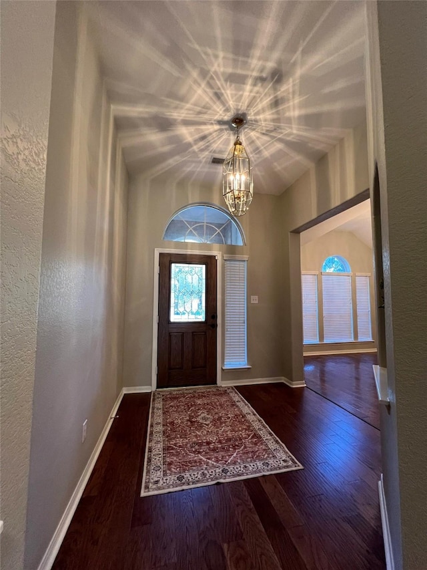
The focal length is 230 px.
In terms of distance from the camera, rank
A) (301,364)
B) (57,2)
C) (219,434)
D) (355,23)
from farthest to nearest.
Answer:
1. (301,364)
2. (219,434)
3. (355,23)
4. (57,2)

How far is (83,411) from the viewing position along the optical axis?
1586 mm

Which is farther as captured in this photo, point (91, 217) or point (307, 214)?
point (307, 214)

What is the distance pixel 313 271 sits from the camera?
6090 mm

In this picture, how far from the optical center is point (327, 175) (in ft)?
9.35

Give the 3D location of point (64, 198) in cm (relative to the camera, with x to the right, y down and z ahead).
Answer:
(-80, -46, 122)

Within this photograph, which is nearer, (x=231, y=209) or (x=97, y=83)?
(x=97, y=83)

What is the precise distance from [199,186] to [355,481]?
3.83 meters

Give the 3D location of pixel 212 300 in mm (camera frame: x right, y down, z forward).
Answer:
(-16, 246, 3660)

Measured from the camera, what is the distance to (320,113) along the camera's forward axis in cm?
223

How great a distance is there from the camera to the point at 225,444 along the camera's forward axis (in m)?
2.05

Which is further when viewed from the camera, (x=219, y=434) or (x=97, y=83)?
(x=219, y=434)

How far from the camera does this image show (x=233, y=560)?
112cm

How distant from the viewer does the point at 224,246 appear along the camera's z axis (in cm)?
377

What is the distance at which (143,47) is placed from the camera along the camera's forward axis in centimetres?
169

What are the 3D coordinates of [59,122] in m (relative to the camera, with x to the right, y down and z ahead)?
(-0.77, -0.81, 1.14)

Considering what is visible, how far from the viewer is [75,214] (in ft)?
4.57

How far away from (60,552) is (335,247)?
703cm

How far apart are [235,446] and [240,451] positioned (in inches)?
2.7

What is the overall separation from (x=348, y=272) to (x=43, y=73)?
705cm

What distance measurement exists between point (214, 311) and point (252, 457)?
2.05m

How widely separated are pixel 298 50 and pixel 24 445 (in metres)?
2.71

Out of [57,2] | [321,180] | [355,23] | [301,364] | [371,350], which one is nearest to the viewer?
[57,2]
